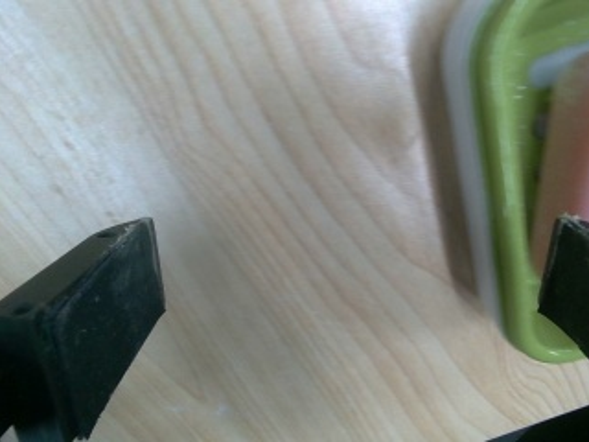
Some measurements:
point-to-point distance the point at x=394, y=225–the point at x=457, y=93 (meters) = 0.05
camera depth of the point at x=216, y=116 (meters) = 0.13
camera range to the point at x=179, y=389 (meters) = 0.19
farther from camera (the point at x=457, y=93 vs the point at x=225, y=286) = point at x=225, y=286
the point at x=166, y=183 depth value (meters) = 0.14
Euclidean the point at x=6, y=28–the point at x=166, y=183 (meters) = 0.06
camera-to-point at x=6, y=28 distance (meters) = 0.13
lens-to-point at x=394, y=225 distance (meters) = 0.15
